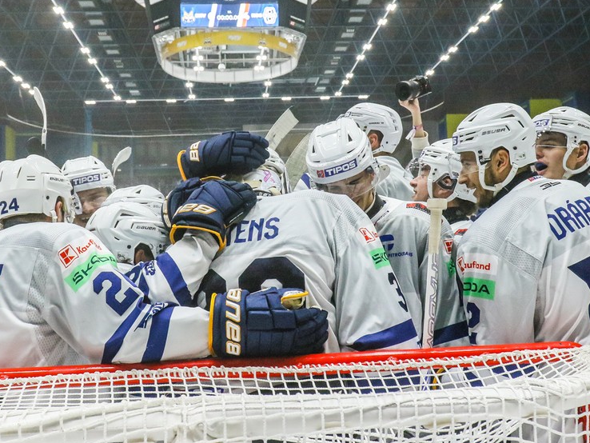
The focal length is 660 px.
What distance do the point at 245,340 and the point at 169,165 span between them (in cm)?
710

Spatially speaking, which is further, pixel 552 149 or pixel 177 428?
pixel 552 149

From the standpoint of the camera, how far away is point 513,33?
12869mm

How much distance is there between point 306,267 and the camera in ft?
4.88

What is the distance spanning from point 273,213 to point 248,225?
0.06 meters

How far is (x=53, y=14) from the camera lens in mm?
12292

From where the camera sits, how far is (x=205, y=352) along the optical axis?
45.9 inches

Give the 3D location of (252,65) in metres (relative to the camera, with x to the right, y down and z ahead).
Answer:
(-0.61, -2.23, 9.42)

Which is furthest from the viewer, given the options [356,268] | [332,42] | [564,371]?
[332,42]

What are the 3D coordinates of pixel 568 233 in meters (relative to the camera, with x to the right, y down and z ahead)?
(0.69, 0.03, 1.69)

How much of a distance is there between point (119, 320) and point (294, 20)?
264 inches

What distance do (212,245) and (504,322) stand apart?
0.78m

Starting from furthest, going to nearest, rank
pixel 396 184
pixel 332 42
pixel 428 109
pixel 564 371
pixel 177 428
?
pixel 332 42
pixel 428 109
pixel 396 184
pixel 564 371
pixel 177 428

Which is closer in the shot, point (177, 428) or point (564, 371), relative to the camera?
point (177, 428)

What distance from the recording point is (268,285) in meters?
1.48

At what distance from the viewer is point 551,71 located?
1347 cm

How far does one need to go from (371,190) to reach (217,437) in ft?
4.27

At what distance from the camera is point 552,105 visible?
12928mm

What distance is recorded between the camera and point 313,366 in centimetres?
112

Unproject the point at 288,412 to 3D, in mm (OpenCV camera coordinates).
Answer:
(-9, 249, 869)

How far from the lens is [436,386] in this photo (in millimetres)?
1009

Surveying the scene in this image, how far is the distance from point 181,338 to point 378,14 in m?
12.3

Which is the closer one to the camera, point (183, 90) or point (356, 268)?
point (356, 268)
